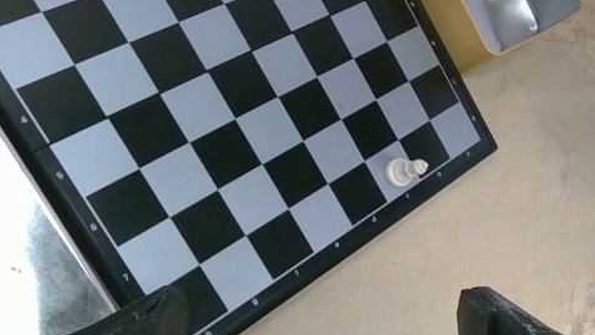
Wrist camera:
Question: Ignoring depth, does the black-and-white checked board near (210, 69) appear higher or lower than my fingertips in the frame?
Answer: Higher.

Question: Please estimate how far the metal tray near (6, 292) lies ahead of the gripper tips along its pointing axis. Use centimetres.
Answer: 7.2

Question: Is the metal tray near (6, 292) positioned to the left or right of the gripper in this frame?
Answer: left

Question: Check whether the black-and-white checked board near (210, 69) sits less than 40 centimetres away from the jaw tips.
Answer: Yep.

